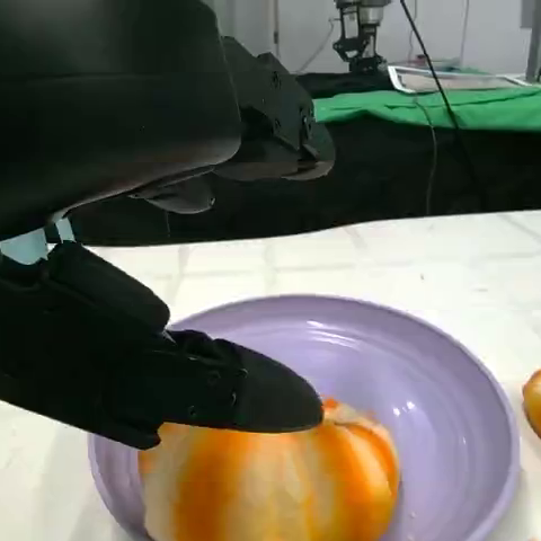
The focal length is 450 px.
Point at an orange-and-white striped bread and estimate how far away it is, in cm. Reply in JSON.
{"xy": [277, 486], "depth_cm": 14.4}
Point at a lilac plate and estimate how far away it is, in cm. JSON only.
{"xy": [424, 373], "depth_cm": 24.6}
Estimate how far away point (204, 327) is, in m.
0.29
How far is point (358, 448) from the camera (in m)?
0.16
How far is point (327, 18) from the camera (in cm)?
175.5
